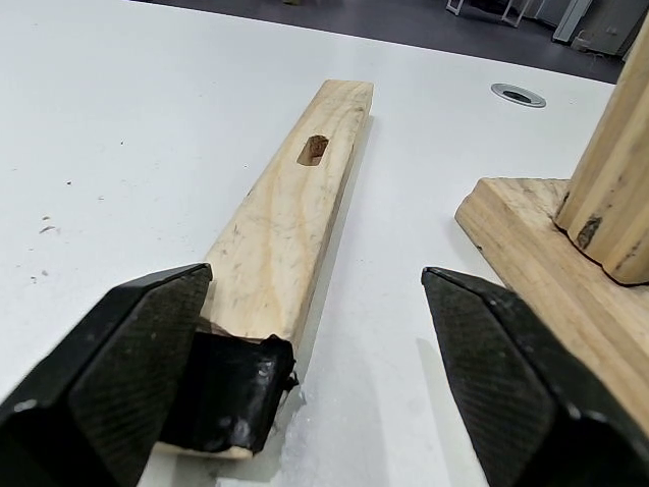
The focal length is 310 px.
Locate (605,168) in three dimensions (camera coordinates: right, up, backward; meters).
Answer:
(0.100, 0.026, -0.110)

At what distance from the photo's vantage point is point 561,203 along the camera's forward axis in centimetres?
13.0

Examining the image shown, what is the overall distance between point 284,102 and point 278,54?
0.110 meters

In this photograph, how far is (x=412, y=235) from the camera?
16.1 cm

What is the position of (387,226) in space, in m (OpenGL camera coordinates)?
(0.033, 0.009, -0.162)

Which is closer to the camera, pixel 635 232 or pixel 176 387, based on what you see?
pixel 176 387

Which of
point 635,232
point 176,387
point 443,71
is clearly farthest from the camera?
point 443,71

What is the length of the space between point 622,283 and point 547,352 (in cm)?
9.1

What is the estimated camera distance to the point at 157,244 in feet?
0.438

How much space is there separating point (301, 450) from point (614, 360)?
0.347 ft

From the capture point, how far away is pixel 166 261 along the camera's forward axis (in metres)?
0.127

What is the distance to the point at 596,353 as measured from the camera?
0.342 ft

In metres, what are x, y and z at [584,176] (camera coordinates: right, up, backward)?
(0.099, 0.025, -0.118)

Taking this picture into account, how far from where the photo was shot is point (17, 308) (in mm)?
106

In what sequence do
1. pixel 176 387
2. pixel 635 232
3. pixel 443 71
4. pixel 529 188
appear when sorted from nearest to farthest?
pixel 176 387 < pixel 635 232 < pixel 529 188 < pixel 443 71

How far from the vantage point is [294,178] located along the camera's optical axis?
14.2cm

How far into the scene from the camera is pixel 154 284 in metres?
0.071

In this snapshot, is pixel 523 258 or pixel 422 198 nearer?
pixel 523 258

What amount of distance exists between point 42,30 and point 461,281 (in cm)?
40.9

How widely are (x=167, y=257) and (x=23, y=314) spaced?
0.049 metres

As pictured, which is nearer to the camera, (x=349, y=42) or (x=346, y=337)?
(x=346, y=337)

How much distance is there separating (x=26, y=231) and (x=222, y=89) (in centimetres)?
17.1

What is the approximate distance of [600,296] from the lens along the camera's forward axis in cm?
10.8
